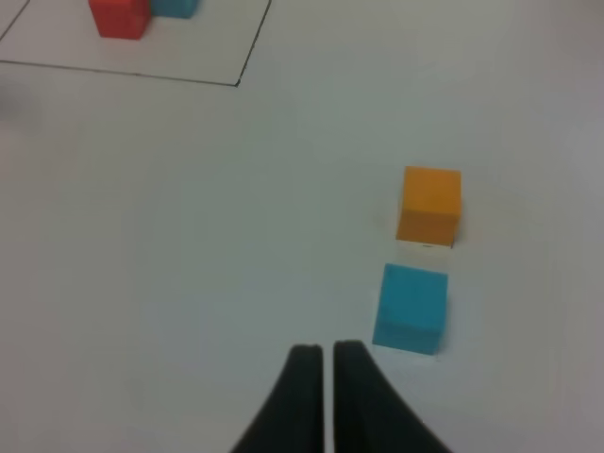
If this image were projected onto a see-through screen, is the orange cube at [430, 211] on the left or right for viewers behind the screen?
left
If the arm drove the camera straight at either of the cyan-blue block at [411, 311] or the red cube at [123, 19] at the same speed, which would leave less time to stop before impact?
the cyan-blue block
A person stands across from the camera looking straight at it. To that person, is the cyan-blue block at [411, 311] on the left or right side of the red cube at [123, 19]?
left
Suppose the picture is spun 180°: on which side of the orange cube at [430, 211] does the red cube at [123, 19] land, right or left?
right
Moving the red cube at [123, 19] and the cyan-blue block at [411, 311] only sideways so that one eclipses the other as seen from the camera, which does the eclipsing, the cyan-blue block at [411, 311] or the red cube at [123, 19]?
the cyan-blue block
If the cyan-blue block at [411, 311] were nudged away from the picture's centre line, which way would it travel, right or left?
right
